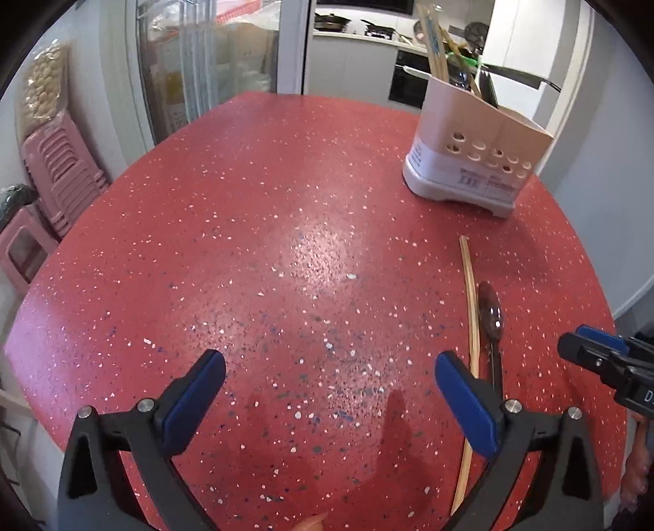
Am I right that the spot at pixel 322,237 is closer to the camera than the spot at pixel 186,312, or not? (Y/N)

N

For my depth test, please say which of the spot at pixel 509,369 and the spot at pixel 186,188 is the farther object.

The spot at pixel 186,188 is deeper.

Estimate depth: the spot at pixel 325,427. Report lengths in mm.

It's about 122 mm away.

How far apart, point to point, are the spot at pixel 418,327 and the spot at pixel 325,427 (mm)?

My estimate is 91 mm.

